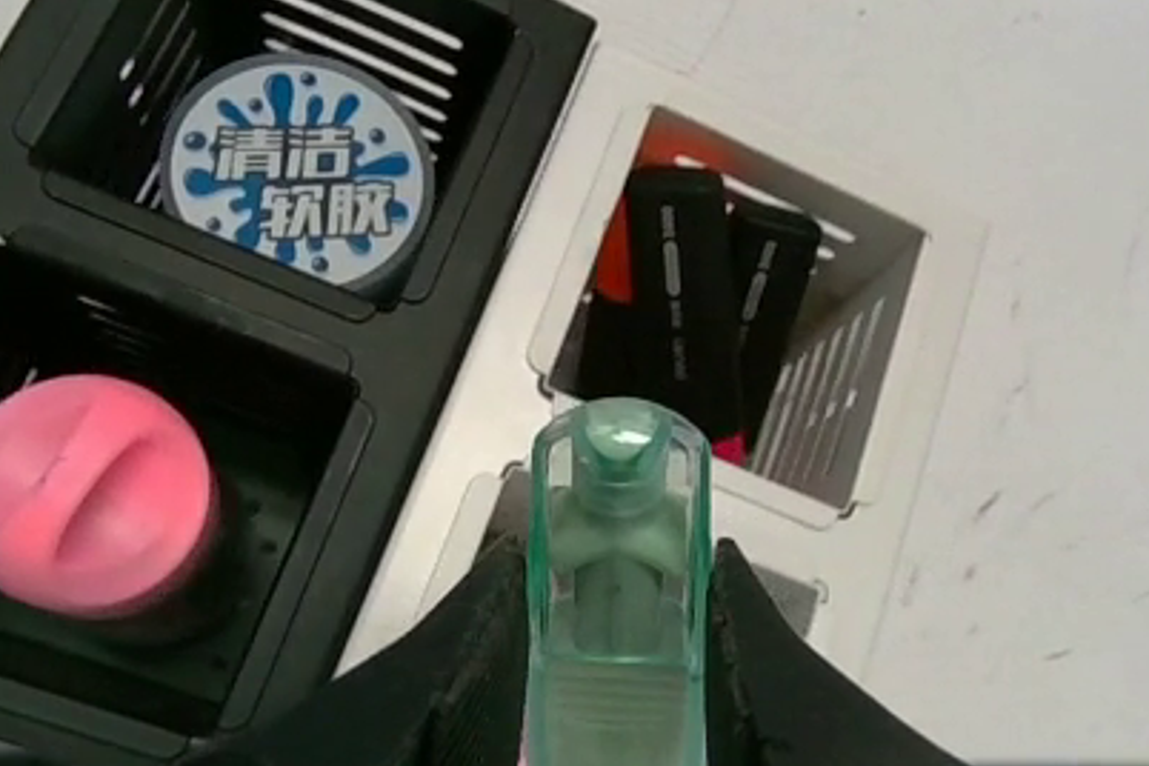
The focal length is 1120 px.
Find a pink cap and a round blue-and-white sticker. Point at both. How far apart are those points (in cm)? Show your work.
Pink cap: at (84, 484), depth ≈ 18.5 cm
Round blue-and-white sticker: at (295, 155), depth ≈ 26.9 cm
Difference across the image ≈ 7.6 cm
Depth difference = 26.9 - 18.5 = 8.4 cm
Straight-line distance = √(difference across the image² + depth difference²) = √(7.6² + 8.4²) = 11.3 cm
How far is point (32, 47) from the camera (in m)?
0.223
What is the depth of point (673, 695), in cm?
15.4
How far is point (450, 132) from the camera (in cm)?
28.9
